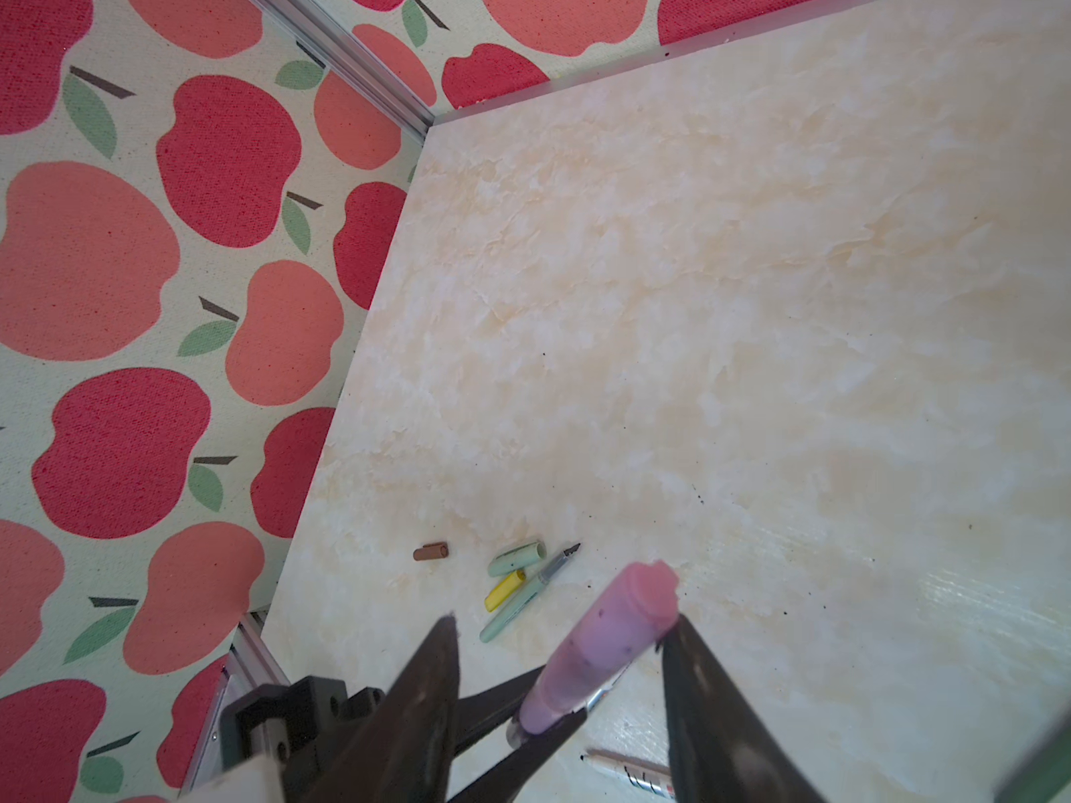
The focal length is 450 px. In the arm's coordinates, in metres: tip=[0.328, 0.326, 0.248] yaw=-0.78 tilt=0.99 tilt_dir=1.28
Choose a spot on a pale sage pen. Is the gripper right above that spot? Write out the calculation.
Pale sage pen: pixel (513, 611)
Spot straight below the gripper: (776, 587)
Error right in the image ~ -0.202 m
Error up in the image ~ -0.019 m
Image right, in the arm's axes = (cos(yaw), sin(yaw)) = (cos(-0.78), sin(-0.78)) = (0.711, -0.703)
Image up, in the arm's axes = (-sin(yaw), cos(yaw)) = (0.703, 0.711)
Move = error right * image right + error up * image up = -0.202 * (0.711, -0.703) + (-0.019) * (0.703, 0.711) = (-0.157, 0.128) m
Goal = tip + move = (0.328, 0.326) + (-0.157, 0.128) = (0.171, 0.454) m
Distance to move = sqrt((-0.157)**2 + 0.128**2) = 0.203 m
Lined up (within 0.02 m)? 0.203 >= 0.02, so no
